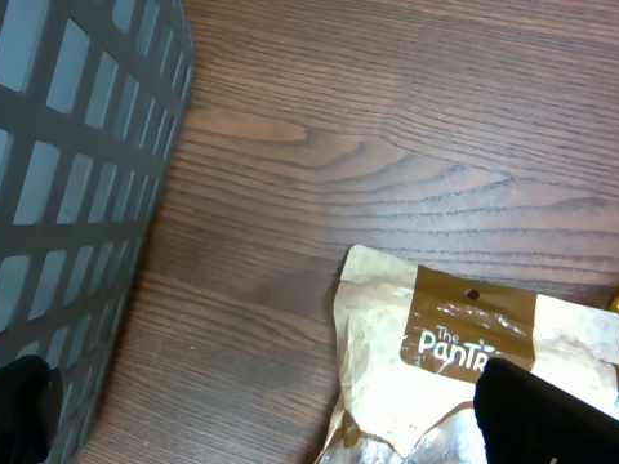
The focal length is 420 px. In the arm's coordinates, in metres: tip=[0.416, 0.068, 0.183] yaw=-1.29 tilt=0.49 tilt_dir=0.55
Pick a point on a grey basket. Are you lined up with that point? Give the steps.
Grey basket: at (16, 97)
Spot straight below the gripper: (292, 289)
Gap right in the picture ≈ -0.067 m
Gap up in the picture ≈ 0.070 m
Picture right, in the arm's axes = (cos(yaw), sin(yaw)) = (cos(-1.29), sin(-1.29)) = (0.277, -0.961)
Picture up, in the arm's axes = (-sin(yaw), cos(yaw)) = (0.961, 0.277)
Move = gap right · picture right + gap up · picture up = -0.067 · (0.277, -0.961) + 0.070 · (0.961, 0.277) = (0.049, 0.084) m
Target = tip + move = (0.416, 0.068) + (0.049, 0.084) = (0.465, 0.152) m
Distance to move = √(0.049² + 0.084²) = 0.097 m
Lined up (within 0.02 m)? 0.097 ≥ 0.02, so no
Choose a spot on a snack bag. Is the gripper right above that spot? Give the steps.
Snack bag: at (426, 321)
Spot straight below the gripper: (292, 289)
Gap right in the picture ≈ 0.078 m
Gap up in the picture ≈ -0.013 m
Picture right, in the arm's axes = (cos(yaw), sin(yaw)) = (cos(-1.29), sin(-1.29)) = (0.277, -0.961)
Picture up, in the arm's axes = (-sin(yaw), cos(yaw)) = (0.961, 0.277)
Move = gap right · picture right + gap up · picture up = 0.078 · (0.277, -0.961) + (-0.013) · (0.961, 0.277) = (0.009, -0.079) m
Target = tip + move = (0.416, 0.068) + (0.009, -0.079) = (0.425, -0.011) m
Distance to move = √(0.009² + (-0.079)²) = 0.080 m
Lined up (within 0.02 m)? 0.080 ≥ 0.02, so no
